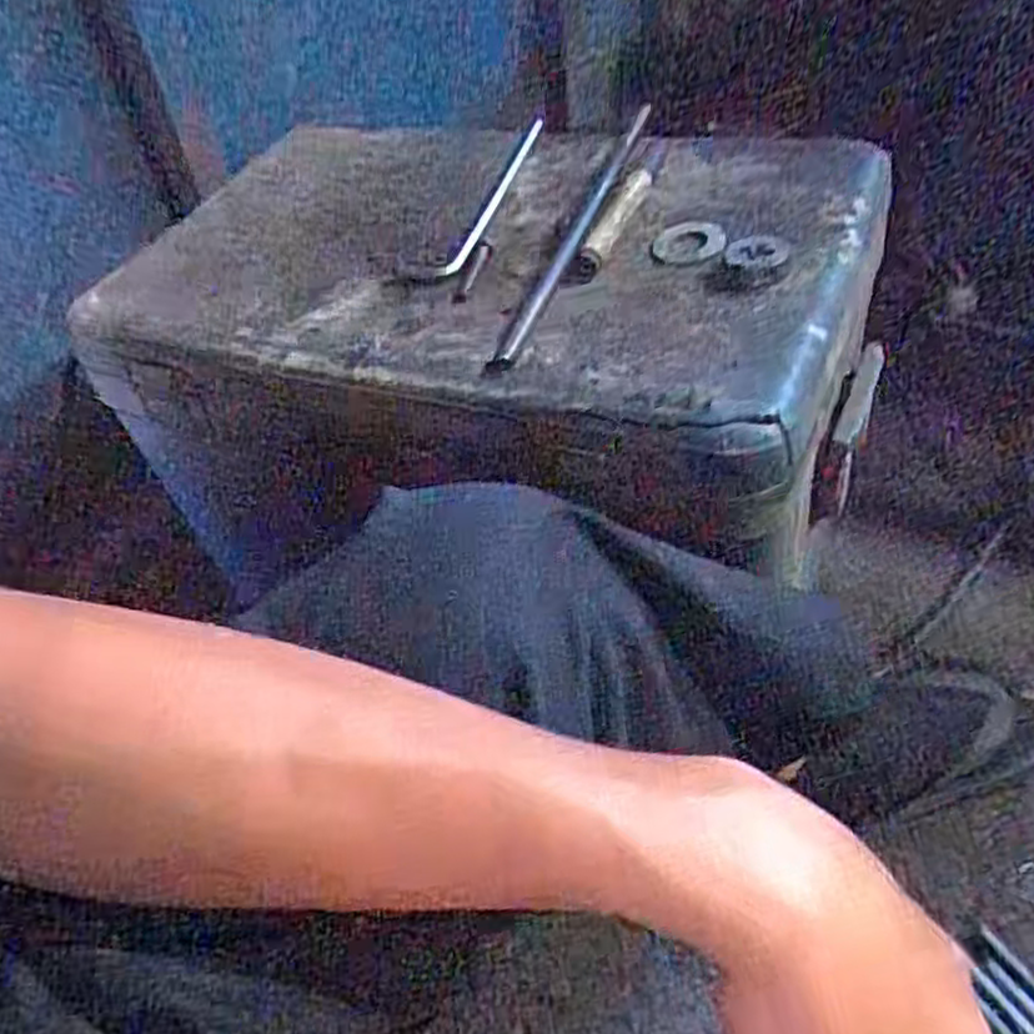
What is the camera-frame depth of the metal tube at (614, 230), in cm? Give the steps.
Opposite edges: (647, 169), (579, 277)
Actual span across the view ≈ 8.0 cm
Span in the image = √((647 − 579)² + (277 − 169)²) = 128 px
Focal length ≈ 900 px
Distance = focal length × actual span / span in the image = 900 × 8.0 / 128 = 56.2 cm
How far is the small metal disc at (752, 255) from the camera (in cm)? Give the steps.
Opposite edges: (722, 254), (789, 254)
Actual span across the view ≈ 3.9 cm
Span in the image = 789 − 722 = 67 px
Distance = focal length × actual span / span in the image = 900 × 3.9 / 67 = 52.4 cm
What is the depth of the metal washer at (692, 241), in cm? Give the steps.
Opposite edges: (650, 251), (726, 235)
Actual span across the view ≈ 4.7 cm
Span in the image = √((726 − 650)² + (251 − 235)²) = 78 px
Distance = focal length × actual span / span in the image = 900 × 4.7 / 78 = 54.2 cm
